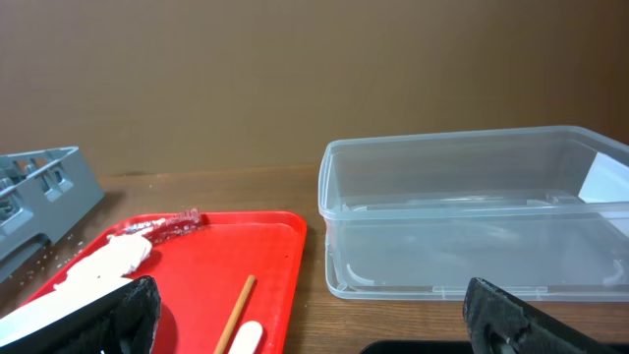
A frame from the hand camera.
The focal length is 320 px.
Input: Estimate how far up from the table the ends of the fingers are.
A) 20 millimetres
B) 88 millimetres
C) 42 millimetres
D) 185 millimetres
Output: D)
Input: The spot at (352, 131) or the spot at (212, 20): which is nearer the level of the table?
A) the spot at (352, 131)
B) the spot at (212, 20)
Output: A)
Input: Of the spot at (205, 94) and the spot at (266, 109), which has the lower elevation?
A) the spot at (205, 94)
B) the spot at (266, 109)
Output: B)
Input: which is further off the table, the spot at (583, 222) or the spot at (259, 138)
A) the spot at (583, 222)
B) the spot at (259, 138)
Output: A)
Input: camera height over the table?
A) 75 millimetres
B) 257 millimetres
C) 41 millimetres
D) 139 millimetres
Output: B)
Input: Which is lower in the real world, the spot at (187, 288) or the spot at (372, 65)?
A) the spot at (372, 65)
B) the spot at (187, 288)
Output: B)
